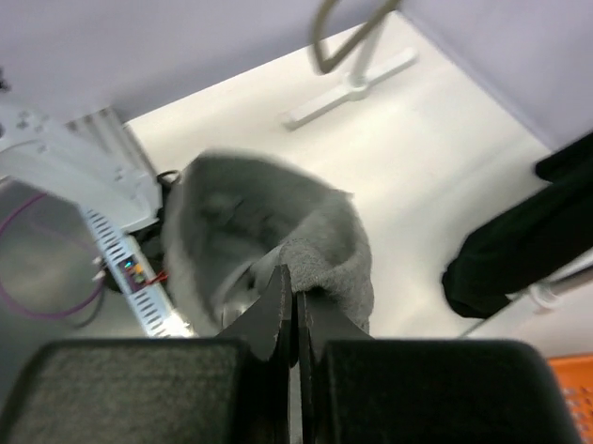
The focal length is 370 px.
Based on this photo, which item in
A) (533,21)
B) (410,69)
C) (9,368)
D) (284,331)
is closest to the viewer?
(284,331)

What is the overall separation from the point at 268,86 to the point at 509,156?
1.728 ft

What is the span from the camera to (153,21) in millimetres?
605

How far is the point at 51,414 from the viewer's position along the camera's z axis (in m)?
0.030

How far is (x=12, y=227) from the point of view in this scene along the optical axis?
58.6 centimetres

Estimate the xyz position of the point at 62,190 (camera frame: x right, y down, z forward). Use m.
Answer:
(-0.236, -0.032, 0.370)

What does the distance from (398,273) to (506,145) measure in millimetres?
400

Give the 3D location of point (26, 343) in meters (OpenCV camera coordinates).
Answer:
(-0.381, 0.171, 0.513)

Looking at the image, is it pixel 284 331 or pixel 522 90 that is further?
pixel 522 90

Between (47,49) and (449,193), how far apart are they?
2.327 feet

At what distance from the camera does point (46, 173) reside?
1.126 feet

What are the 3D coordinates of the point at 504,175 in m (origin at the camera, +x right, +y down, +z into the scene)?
(0.421, -0.095, 0.739)

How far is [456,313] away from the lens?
0.596m

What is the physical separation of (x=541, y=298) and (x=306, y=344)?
2.147ft

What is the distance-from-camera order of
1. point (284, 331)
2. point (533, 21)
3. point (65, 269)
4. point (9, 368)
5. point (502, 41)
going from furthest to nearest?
point (502, 41), point (533, 21), point (65, 269), point (9, 368), point (284, 331)

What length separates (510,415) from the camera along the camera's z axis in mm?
29

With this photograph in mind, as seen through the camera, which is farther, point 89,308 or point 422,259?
point 422,259

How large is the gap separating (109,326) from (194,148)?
33.8cm

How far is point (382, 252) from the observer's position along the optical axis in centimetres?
63.3

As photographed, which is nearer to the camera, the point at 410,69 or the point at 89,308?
the point at 89,308

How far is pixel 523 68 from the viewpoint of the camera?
74.8cm

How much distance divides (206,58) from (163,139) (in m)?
0.188

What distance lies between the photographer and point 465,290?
1.650 feet
